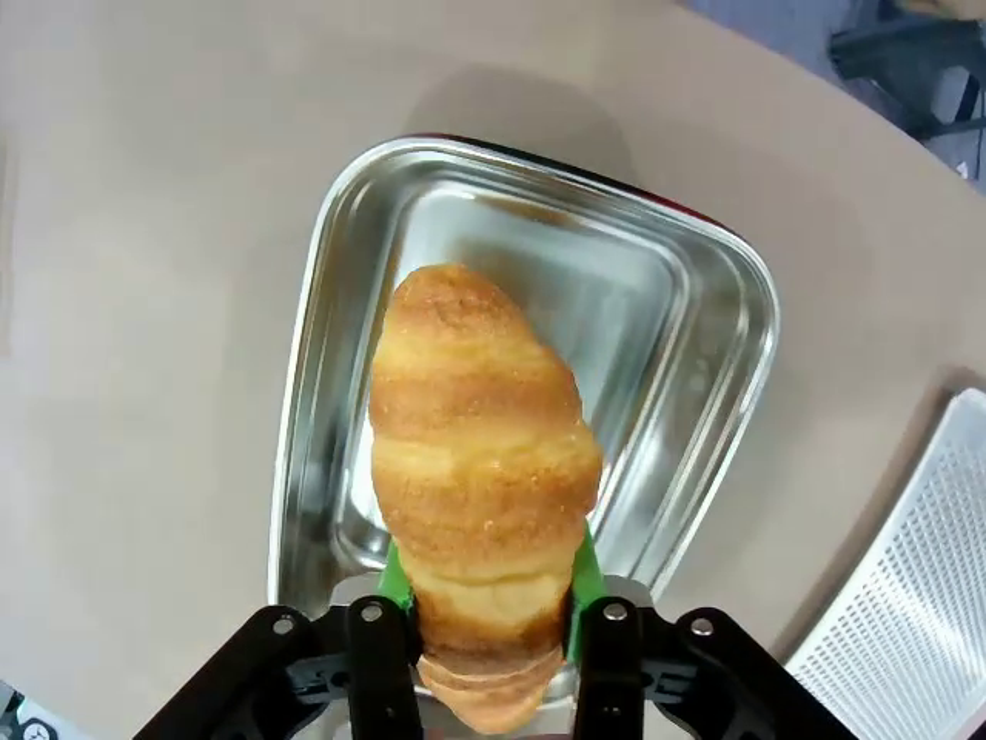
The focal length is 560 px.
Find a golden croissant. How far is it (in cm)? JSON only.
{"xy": [481, 463], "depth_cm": 10.3}
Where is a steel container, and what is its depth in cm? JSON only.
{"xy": [701, 370], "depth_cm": 17.6}
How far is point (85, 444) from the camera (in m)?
0.222
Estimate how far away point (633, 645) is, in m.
0.087
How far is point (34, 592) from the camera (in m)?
0.268
